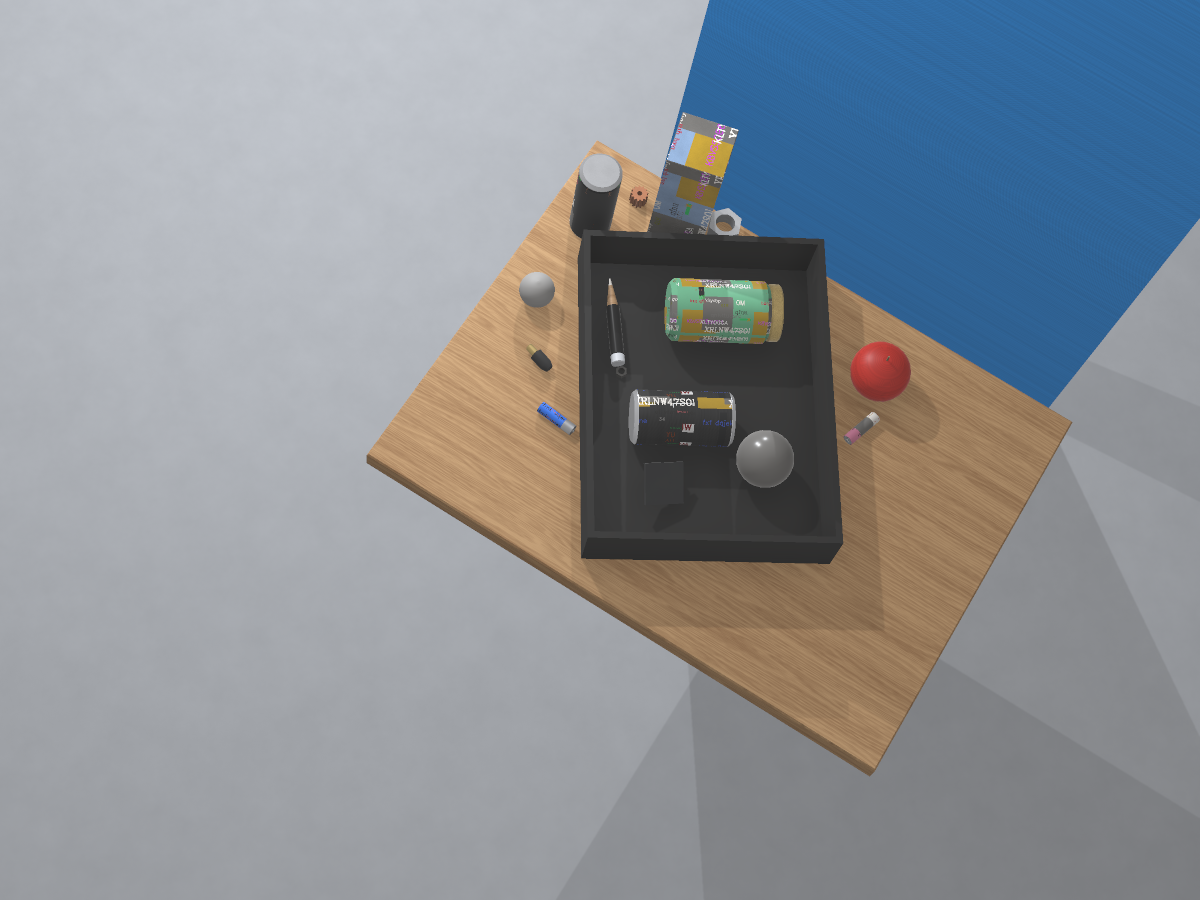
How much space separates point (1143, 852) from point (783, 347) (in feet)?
3.44

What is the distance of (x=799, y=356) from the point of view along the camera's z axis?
2.52 metres

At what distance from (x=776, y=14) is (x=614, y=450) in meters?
0.72

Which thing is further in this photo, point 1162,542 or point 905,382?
point 1162,542

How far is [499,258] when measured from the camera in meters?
3.26

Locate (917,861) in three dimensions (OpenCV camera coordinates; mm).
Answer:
(466, 604, 2959)

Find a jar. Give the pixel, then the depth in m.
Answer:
[723,311], 2.447 m

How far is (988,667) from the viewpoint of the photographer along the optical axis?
10.120 feet

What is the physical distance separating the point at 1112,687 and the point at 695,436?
103.3 centimetres

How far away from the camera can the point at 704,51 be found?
2.93 m

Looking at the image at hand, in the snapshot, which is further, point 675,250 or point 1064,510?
point 1064,510

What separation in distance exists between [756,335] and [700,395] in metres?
0.11

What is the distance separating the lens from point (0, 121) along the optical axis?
3251mm

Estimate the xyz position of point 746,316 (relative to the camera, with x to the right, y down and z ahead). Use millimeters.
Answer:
(178, -162, 2451)

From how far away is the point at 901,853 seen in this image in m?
2.96

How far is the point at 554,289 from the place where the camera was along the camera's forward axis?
248.7 cm

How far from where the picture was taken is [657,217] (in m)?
2.49

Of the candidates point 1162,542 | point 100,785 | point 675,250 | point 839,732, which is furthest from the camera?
point 1162,542

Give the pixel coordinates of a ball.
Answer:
[765,458]
